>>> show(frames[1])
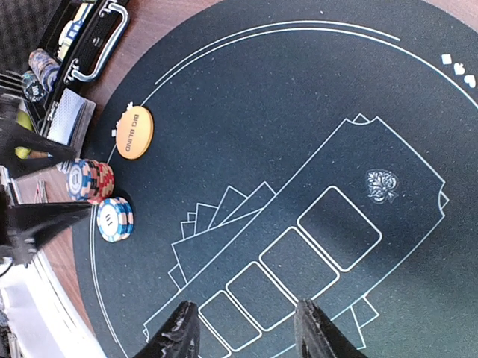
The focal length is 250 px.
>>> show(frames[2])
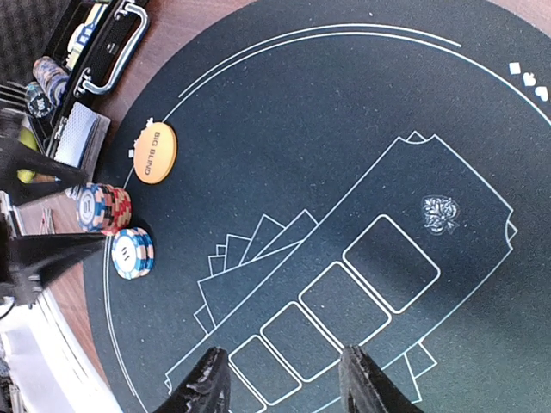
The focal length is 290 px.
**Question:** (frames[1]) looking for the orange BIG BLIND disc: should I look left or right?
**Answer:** left

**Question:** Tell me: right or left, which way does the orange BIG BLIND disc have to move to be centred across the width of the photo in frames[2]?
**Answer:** right

